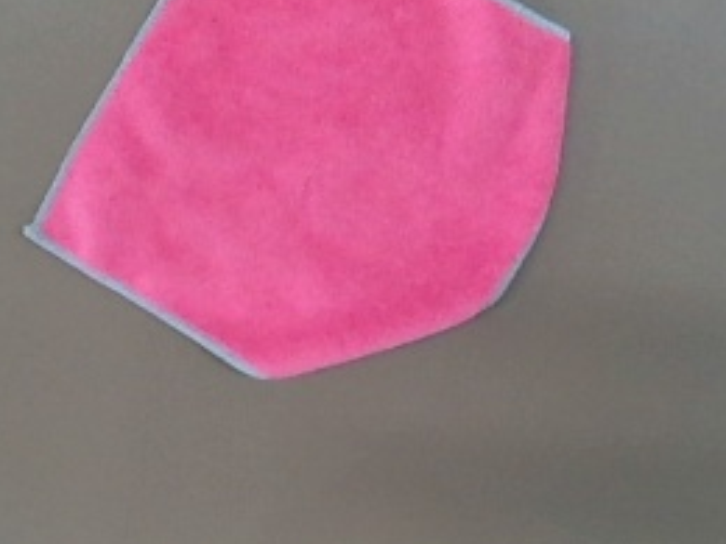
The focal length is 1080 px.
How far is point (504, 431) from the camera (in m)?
0.615
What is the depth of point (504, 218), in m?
0.584
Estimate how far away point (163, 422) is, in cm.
61.3
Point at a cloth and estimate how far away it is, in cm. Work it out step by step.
Location: (316, 157)
Edges: (138, 36), (514, 267)
Apparent size = sqrt((514 - 138)^2 + (267 - 36)^2) = 441 px
True size: about 23.6 cm
Depth = focal length * true size / apparent size = 1080 * 23.6 / 441 = 57.8 cm
